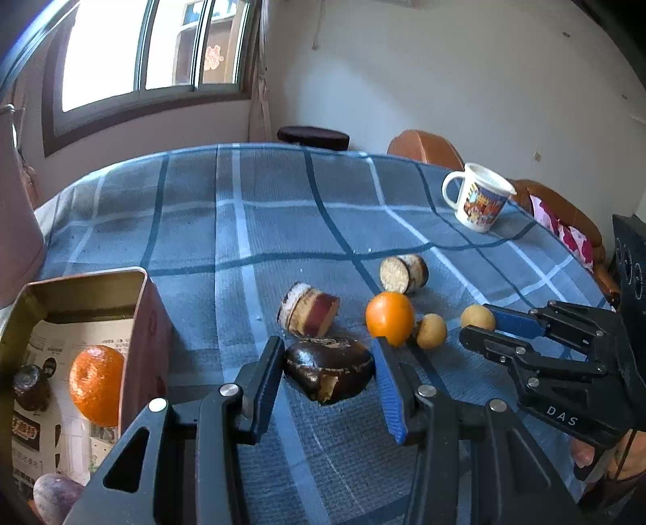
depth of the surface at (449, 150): 45in
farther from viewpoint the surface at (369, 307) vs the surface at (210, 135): The surface at (210, 135)
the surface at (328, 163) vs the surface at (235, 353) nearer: The surface at (235, 353)
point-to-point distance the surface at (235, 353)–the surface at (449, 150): 58in
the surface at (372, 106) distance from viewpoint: 76in
